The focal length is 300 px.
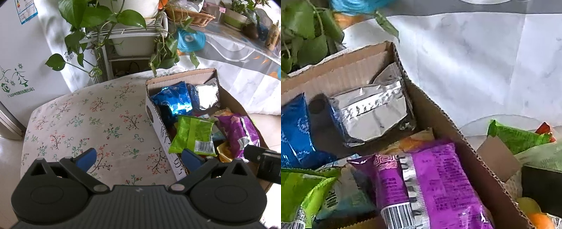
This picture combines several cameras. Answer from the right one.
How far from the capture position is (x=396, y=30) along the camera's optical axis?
0.45 meters

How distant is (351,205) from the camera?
0.22m

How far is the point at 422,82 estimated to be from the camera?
1.832ft

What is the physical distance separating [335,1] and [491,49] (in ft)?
0.90

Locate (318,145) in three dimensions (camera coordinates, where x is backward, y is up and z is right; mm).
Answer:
(-318, -31, -112)

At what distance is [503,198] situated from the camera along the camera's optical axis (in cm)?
21.6

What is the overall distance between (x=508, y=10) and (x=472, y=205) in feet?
1.22

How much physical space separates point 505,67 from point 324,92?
362 millimetres

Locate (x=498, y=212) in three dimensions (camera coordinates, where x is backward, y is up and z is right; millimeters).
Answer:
(-225, -75, 60)

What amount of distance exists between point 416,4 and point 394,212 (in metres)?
0.35

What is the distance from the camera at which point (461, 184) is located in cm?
20.9

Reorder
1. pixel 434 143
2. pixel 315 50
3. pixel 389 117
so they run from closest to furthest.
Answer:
pixel 434 143, pixel 389 117, pixel 315 50

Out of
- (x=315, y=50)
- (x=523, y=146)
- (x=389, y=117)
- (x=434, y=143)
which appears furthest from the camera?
(x=523, y=146)

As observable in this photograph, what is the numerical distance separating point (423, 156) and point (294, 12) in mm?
247

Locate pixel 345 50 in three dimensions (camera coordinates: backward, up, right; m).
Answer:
(-0.463, 0.102, -0.117)

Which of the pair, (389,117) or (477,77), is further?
(477,77)

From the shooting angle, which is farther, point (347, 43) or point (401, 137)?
point (347, 43)

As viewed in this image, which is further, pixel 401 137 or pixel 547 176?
pixel 547 176

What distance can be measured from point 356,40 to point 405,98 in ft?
0.66

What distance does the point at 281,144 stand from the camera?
0.26 metres

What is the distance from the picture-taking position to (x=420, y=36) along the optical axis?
493 millimetres

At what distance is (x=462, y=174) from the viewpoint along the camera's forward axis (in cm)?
21.6

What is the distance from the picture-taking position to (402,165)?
0.21 metres
